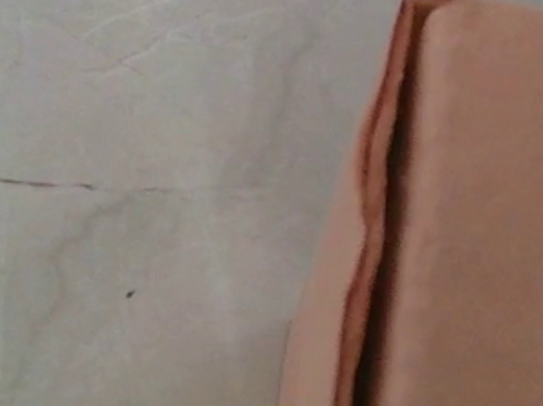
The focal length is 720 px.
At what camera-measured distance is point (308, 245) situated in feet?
0.47

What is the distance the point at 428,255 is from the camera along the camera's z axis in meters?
0.05

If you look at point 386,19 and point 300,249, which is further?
point 386,19

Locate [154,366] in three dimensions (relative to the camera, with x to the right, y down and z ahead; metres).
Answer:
(-0.021, 0.029, 0.131)

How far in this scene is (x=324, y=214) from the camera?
14.7 centimetres

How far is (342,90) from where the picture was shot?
0.16 metres

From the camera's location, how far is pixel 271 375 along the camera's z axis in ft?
0.44

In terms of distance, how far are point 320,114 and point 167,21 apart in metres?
0.04

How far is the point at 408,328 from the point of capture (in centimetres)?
5.1

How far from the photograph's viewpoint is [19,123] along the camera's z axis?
0.465 feet

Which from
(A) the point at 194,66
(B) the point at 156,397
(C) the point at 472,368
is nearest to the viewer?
(C) the point at 472,368

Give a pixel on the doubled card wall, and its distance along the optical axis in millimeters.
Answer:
(373, 289), 55 millimeters

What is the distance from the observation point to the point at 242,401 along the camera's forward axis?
0.432 ft

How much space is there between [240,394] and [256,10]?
83 mm

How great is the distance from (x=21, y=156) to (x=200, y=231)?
0.122ft

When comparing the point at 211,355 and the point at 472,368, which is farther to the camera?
the point at 211,355

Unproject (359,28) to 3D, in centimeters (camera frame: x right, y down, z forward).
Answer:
(2.0, -4.0, 16.3)

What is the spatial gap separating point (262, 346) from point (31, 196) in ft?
0.17
